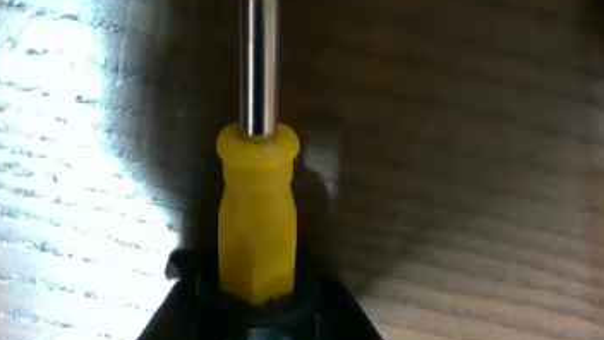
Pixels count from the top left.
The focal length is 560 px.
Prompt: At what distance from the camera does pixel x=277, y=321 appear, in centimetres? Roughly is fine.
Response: Depth: 8 centimetres.

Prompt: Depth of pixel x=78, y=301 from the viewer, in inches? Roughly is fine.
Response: About 4 inches from the camera.

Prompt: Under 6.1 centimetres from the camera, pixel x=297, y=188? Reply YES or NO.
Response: NO

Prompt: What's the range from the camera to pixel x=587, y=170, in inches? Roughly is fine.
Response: It's roughly 3 inches from the lens.

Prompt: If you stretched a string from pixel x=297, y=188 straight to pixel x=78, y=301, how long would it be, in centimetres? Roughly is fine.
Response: About 5 centimetres, straight-line.

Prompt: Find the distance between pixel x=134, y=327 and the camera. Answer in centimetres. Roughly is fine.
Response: It's about 10 centimetres away.

